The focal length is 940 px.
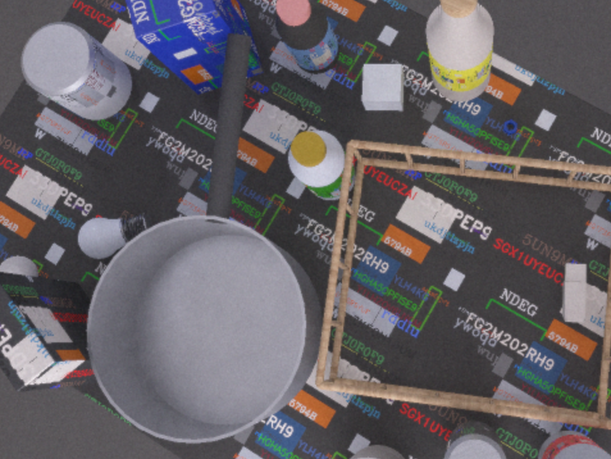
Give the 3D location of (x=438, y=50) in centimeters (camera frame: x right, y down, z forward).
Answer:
(11.7, -15.7, 81.6)

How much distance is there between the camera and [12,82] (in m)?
2.01

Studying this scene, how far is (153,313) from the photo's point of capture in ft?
3.21

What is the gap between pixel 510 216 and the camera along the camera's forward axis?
0.93 m

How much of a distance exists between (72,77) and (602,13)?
124.8cm

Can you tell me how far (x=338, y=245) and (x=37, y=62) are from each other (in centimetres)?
34.1

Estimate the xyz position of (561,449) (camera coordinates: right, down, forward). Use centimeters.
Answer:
(21.5, 18.5, 79.4)

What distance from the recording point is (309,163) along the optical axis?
82.5 cm

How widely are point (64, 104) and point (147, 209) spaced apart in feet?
0.45

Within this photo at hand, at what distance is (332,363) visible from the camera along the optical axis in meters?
0.94

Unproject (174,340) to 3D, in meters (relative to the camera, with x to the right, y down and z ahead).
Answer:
(-0.131, 0.111, 0.971)

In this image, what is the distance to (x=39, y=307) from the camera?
0.86 metres

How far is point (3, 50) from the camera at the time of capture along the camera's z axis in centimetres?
202.1

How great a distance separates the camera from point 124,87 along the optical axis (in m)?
0.99

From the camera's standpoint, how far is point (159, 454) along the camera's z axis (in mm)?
1865
